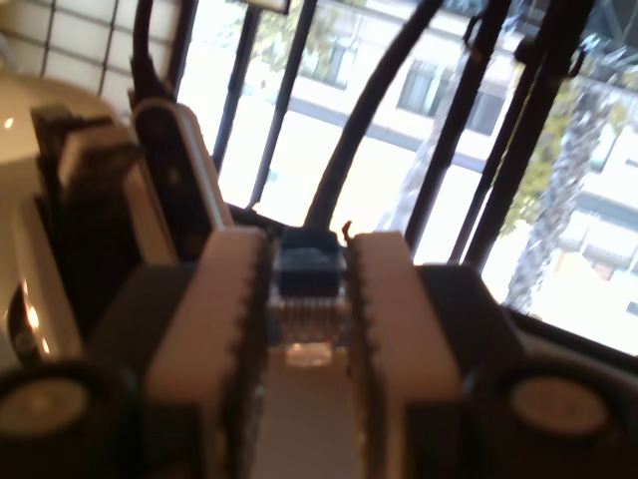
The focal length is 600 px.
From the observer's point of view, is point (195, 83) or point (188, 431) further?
point (195, 83)

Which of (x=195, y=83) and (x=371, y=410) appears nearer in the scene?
(x=371, y=410)

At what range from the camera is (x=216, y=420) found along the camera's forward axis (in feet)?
0.228

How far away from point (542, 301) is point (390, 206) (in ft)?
2.980

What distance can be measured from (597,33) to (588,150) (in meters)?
0.515

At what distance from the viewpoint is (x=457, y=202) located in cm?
279.2

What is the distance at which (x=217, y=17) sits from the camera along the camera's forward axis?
2570mm

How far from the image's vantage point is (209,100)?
2.678 meters

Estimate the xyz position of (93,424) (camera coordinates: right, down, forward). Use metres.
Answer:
(-0.023, 0.019, 0.064)

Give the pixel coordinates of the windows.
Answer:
(329, 99)

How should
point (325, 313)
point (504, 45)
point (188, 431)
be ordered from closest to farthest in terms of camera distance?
point (188, 431) → point (325, 313) → point (504, 45)

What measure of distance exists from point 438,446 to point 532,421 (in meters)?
0.011

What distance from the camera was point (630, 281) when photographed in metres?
2.918

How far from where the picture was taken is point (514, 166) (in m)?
2.526

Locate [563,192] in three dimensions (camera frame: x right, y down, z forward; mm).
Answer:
(1159, -241, 2867)

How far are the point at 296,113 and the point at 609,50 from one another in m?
1.428

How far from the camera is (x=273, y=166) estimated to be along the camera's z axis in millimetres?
2831

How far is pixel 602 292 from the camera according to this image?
2942 mm
